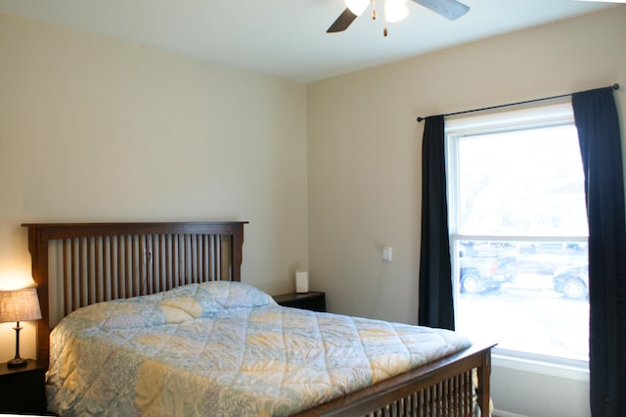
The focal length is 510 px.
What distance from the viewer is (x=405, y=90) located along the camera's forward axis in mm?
4152

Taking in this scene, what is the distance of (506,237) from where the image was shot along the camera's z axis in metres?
3.65

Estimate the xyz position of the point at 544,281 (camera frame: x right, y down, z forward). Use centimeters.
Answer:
(158, 50, 349)

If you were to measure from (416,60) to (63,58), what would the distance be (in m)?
2.58

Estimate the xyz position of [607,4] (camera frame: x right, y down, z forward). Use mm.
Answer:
(1813, -1254, 3133)

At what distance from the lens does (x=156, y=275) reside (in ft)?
12.1

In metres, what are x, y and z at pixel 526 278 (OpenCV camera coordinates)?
(1.50, 0.49, 3.57)

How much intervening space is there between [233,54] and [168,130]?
786mm

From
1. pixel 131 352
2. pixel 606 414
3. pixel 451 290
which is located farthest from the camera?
pixel 451 290

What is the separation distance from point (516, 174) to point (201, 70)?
8.37ft

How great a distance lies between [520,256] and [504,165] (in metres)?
0.66

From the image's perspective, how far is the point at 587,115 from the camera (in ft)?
10.4

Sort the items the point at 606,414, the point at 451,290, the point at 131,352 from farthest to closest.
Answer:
the point at 451,290, the point at 606,414, the point at 131,352

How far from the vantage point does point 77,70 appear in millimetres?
3426

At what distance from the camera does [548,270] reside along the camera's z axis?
347 cm

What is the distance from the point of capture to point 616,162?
3.07 meters

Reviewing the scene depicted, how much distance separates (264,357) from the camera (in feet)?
7.64

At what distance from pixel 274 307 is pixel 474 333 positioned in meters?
1.51

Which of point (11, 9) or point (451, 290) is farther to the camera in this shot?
point (451, 290)

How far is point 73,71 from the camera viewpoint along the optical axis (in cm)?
341

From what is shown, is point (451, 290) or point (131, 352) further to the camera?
point (451, 290)

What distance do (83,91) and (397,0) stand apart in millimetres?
2202

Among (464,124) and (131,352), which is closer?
(131,352)
